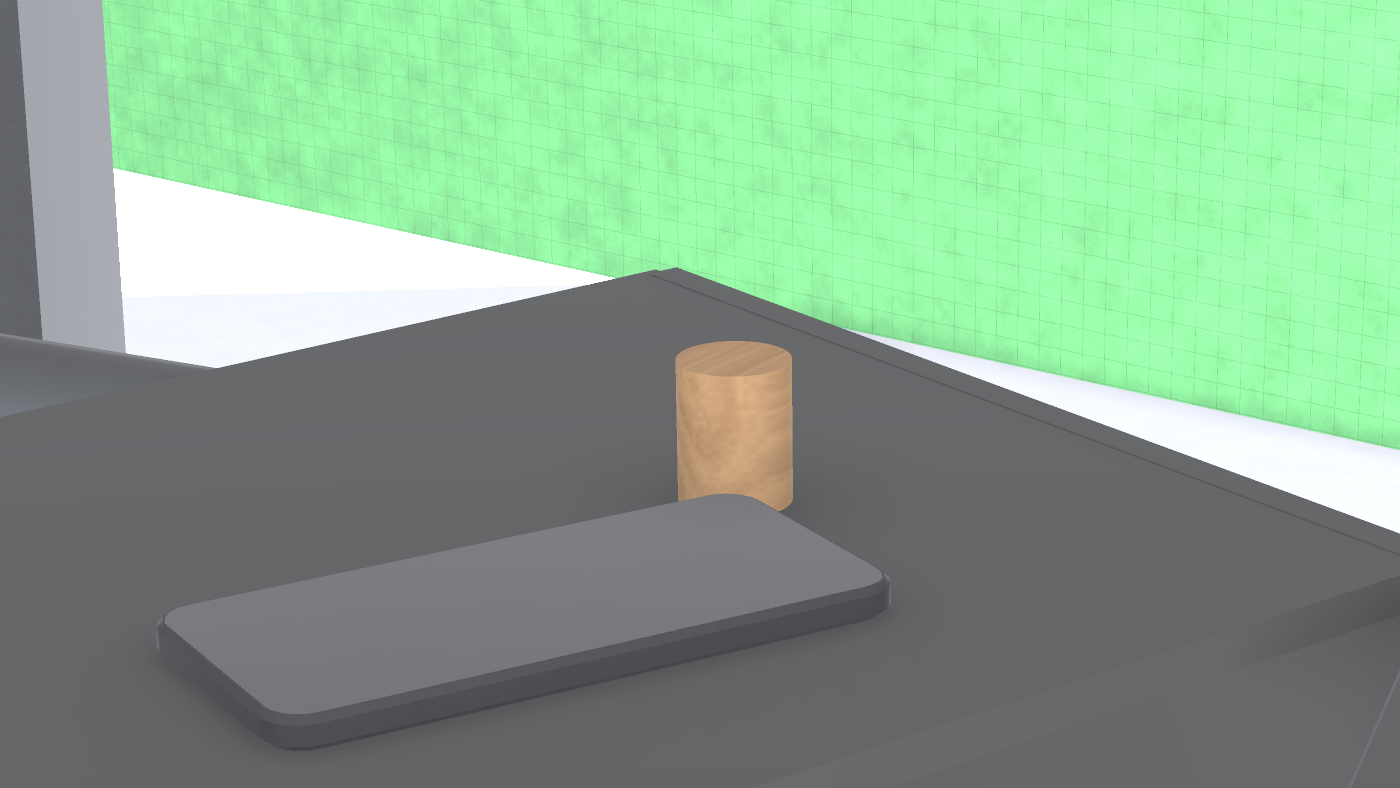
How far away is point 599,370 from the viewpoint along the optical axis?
1033 millimetres

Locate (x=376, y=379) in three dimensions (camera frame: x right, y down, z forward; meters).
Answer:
(-0.089, -0.004, 1.028)

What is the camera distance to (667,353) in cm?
104.6

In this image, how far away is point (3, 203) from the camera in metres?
3.691

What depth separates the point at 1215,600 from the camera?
33.96 inches

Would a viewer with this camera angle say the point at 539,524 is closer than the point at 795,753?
No

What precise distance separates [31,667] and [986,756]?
306 mm

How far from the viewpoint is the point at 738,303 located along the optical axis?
42.88 inches

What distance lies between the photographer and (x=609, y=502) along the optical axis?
932 mm

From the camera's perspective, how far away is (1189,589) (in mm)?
869

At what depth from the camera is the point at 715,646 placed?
2.732 ft

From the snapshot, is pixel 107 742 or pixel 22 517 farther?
pixel 22 517

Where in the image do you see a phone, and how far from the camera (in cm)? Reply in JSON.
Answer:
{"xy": [515, 619], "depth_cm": 83.6}

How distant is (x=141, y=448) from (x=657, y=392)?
141 mm

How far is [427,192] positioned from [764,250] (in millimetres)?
697

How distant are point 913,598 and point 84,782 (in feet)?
0.664

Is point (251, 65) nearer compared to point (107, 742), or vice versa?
point (107, 742)

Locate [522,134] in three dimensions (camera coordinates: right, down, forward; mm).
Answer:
(-282, -412, 5918)
